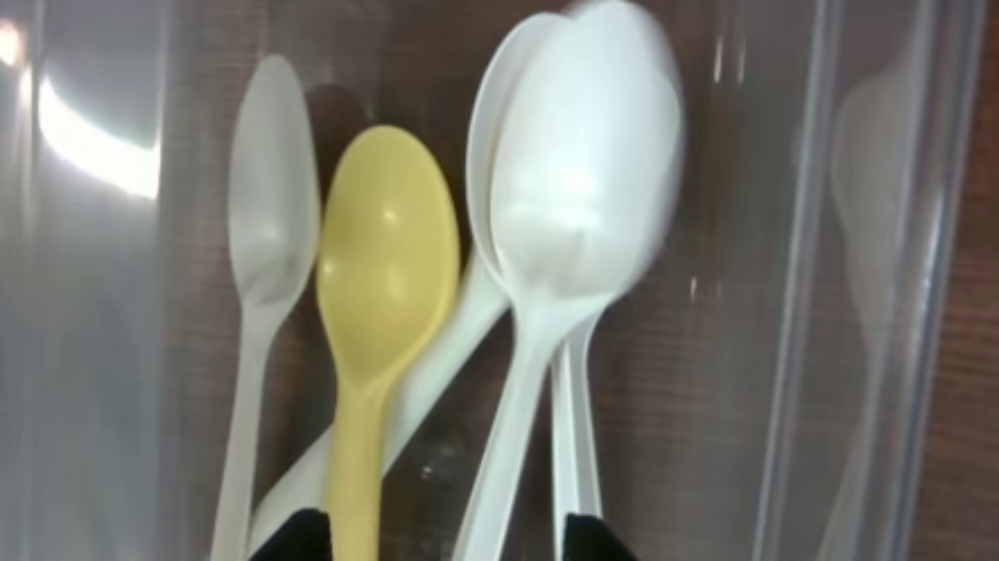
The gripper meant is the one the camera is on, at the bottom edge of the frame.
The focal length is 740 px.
Question: Suppose you drive the end effector forward by 5 cm. Would you still come up short of the yellow utensil seen at <389, 231>?
Answer: yep

Question: From the fingertips, how far forward (along the gripper axis) is the white spoon seen at <480, 311> in cm? Roughly is fine. Reply in plain English.
Answer: The along-axis distance from the fingertips to the white spoon seen at <480, 311> works out to 7 cm.

Question: Whether the yellow utensil seen at <389, 231> is to the gripper's right.
Answer: nope

